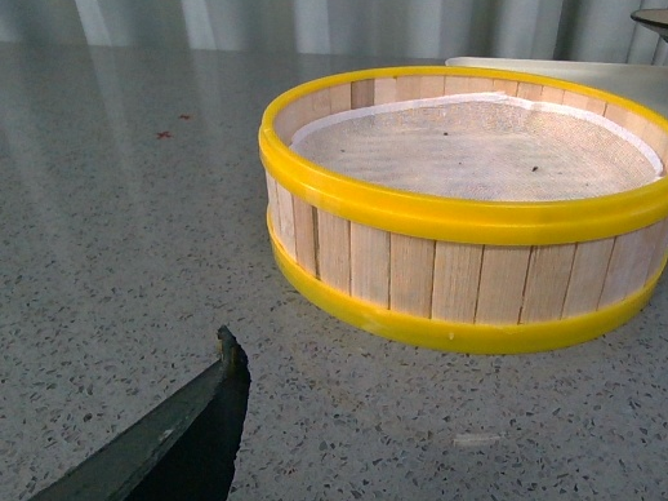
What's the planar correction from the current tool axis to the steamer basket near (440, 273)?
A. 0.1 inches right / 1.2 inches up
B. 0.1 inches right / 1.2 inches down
B
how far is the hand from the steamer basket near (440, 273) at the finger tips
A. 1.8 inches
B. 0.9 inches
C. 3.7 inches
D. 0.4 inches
C
